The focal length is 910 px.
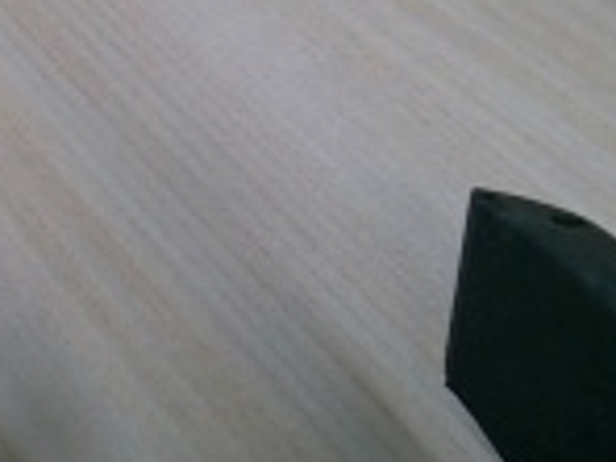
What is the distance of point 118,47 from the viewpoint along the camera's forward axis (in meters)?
0.14

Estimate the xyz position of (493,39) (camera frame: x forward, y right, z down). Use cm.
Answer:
(15.0, 2.8, -3.0)

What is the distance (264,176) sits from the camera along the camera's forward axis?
0.13 metres

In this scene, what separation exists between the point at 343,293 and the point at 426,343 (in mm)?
12

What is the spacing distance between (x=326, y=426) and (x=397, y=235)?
29 mm

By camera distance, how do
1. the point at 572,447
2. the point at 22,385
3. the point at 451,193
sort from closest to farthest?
the point at 572,447 → the point at 22,385 → the point at 451,193

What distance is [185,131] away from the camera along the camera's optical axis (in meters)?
0.14

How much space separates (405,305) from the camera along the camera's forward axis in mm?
128

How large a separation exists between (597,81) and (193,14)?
62mm

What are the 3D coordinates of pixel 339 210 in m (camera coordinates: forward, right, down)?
(0.133, 0.004, -0.003)

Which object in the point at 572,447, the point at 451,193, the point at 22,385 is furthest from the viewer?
the point at 451,193

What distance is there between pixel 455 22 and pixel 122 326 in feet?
0.24

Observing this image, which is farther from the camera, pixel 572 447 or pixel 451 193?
pixel 451 193

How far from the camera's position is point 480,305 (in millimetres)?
97

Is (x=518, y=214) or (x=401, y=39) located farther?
(x=401, y=39)

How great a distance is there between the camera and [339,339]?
4.92 inches

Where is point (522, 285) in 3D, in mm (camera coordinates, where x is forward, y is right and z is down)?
(91, 19, 5)

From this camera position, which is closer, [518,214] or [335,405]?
[518,214]

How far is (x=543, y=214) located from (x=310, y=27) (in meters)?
0.07

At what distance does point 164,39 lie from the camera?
143 millimetres

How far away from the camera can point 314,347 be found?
0.12 metres

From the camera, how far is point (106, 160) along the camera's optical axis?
0.433 feet

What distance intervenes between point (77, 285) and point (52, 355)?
0.01 metres
